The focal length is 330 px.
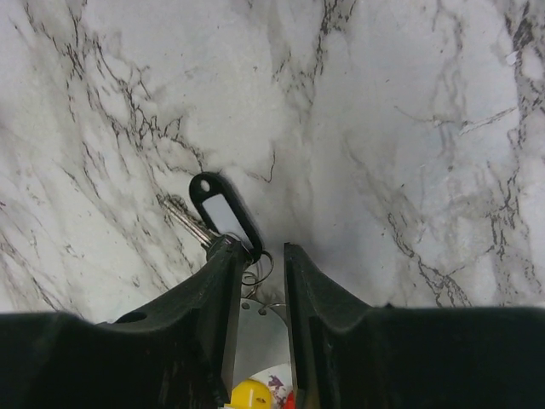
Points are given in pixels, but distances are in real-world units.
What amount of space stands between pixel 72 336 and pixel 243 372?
0.15 metres

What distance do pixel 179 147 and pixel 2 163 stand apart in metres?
0.12

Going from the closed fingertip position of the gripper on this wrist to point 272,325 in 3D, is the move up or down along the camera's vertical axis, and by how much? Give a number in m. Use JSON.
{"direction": "down", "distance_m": 0.041}

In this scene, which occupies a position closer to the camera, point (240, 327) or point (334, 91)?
point (334, 91)

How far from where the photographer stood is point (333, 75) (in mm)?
121

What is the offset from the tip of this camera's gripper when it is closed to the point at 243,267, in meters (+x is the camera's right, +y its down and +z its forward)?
(-0.009, 0.008, 0.003)

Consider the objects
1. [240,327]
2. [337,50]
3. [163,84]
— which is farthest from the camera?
[240,327]

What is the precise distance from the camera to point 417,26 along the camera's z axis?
0.11m

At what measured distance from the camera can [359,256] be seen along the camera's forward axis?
0.14 metres

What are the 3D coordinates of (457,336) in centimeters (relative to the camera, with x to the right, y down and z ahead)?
(1.7, 1.2, 3.1)

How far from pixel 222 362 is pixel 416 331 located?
80mm

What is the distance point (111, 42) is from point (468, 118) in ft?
0.47

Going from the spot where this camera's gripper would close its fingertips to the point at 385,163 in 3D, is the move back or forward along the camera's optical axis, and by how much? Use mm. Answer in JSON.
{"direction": "back", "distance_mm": 22}

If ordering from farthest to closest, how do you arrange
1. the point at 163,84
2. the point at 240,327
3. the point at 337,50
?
1. the point at 240,327
2. the point at 163,84
3. the point at 337,50

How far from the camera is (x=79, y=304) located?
8.44 inches

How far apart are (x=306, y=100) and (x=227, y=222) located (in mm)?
65

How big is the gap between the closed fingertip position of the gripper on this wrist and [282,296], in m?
0.03

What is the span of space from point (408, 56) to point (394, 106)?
17mm

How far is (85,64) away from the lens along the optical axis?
14.9 cm

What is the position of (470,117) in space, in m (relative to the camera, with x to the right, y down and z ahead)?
(0.067, -0.031, 0.113)

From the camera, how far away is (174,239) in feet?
0.56

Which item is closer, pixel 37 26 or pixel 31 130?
pixel 37 26

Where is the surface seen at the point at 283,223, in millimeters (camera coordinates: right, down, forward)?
(4, 7, 149)

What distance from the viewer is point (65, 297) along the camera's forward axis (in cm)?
21.6

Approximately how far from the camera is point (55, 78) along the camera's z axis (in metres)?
0.16

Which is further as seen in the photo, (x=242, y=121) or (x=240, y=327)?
(x=240, y=327)

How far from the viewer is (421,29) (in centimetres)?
10.8
